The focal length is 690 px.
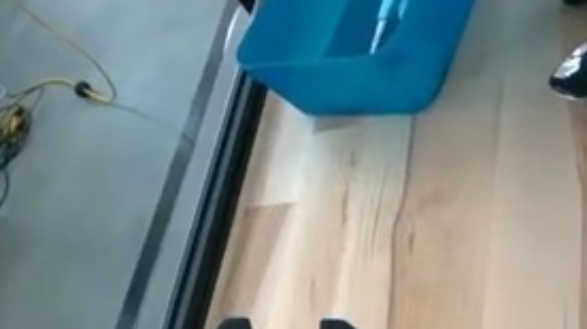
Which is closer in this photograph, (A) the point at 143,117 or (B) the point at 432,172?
(B) the point at 432,172

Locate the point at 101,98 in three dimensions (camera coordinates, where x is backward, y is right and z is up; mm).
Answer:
(-2515, -713, 242)

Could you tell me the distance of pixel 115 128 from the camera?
7.679 ft

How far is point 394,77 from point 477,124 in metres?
0.06

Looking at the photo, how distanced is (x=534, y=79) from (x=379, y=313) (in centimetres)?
15.9

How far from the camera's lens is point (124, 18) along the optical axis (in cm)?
273.5

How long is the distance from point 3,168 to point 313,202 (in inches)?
98.94

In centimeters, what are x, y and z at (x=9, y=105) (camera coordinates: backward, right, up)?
(-286.3, -121.4, 25.6)

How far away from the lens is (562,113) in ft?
1.27

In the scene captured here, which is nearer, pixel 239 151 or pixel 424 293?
pixel 424 293

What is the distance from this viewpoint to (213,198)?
48.6 cm

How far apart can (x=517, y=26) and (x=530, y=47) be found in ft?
0.07

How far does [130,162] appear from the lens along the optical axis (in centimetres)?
218.4

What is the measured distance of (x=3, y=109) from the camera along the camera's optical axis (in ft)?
9.38

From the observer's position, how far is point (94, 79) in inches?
102.81

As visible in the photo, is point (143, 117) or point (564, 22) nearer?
point (564, 22)

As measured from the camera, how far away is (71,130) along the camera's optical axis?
2523 millimetres

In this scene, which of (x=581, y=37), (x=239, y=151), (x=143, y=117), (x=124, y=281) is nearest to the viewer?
(x=581, y=37)

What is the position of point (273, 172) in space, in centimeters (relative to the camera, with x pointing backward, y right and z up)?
(-48.8, -1.5, -0.7)

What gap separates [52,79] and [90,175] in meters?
0.74

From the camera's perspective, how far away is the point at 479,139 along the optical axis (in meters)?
0.41

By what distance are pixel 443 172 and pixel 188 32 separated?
6.877ft

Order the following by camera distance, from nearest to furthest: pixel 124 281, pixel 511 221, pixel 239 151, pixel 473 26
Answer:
pixel 511 221 → pixel 473 26 → pixel 239 151 → pixel 124 281
